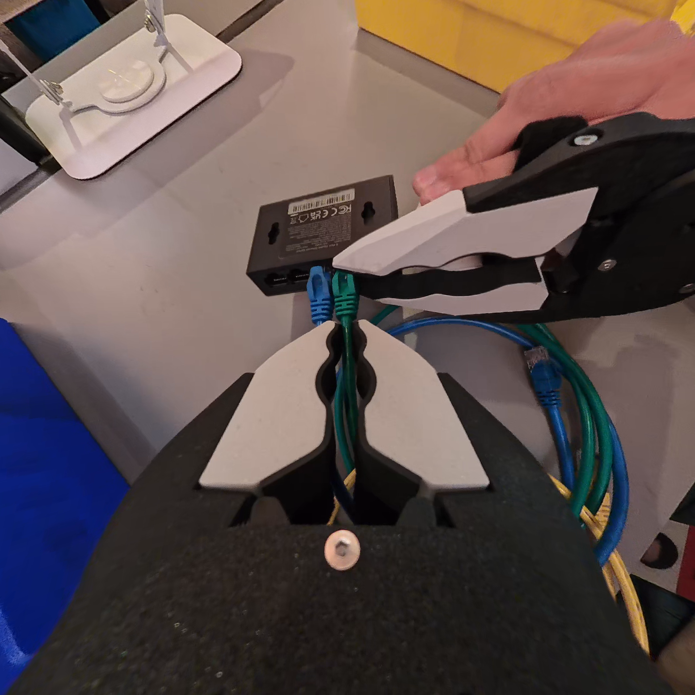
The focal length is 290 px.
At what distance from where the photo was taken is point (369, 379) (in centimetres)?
9.4

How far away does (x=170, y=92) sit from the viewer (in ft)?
1.05

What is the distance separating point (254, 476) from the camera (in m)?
0.06

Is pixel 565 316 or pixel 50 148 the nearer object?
pixel 565 316

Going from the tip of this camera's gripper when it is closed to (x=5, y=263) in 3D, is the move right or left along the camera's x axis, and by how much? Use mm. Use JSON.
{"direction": "left", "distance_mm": 328}

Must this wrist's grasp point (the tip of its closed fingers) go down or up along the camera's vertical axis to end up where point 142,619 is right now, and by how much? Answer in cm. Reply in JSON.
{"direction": "down", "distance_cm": 4.9}

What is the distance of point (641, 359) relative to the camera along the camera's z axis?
0.20 metres

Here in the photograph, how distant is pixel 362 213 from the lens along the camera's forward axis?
15.8 centimetres

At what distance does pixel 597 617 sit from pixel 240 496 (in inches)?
2.52

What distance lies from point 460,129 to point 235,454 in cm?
32.9

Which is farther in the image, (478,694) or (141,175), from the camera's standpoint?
(141,175)

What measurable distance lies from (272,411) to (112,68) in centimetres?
49.6

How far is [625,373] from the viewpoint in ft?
0.64

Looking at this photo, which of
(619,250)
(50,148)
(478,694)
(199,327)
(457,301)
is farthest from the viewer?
(50,148)

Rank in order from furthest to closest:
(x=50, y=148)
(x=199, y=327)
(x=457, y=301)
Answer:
(x=50, y=148) > (x=199, y=327) > (x=457, y=301)

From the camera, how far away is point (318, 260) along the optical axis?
151 millimetres

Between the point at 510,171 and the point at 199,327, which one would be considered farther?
the point at 199,327

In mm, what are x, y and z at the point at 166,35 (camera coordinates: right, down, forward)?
(-219, -377, 352)

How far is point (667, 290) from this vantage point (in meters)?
0.13

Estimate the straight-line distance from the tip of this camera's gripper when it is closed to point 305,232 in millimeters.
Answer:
62

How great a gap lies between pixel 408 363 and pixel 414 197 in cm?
20.8

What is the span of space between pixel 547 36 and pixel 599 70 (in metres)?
0.19

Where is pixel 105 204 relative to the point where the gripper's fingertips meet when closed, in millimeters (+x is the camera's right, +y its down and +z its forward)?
(-239, -132, 147)

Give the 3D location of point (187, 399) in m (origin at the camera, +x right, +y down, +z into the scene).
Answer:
(-0.122, 0.039, 0.223)

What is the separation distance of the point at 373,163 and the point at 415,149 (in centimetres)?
4.1

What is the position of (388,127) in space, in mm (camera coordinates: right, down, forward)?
(40, -210, 279)

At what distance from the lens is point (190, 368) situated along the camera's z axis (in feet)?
0.75
